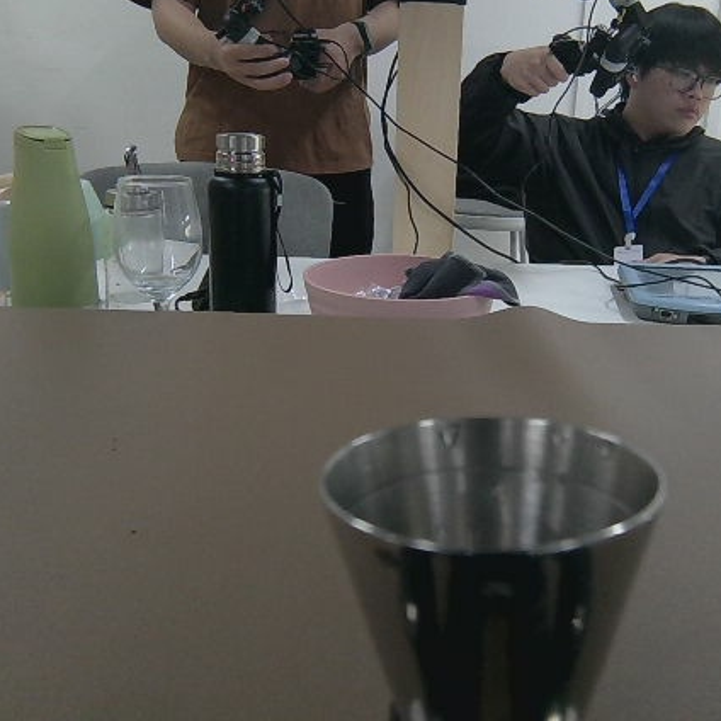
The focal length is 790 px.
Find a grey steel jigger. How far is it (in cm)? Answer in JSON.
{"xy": [493, 533], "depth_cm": 20.3}
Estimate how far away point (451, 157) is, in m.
1.190
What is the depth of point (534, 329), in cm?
60.0
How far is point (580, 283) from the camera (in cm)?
121.0
